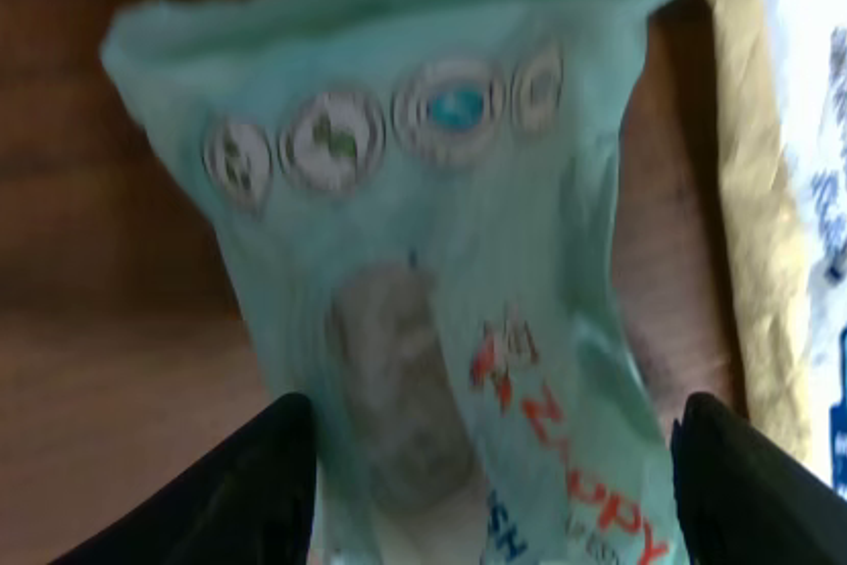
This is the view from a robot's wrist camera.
The pale mint soft plastic packet: nearer than 0.09 metres to the end effector's fingertips? Return JSON. Answer: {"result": true}
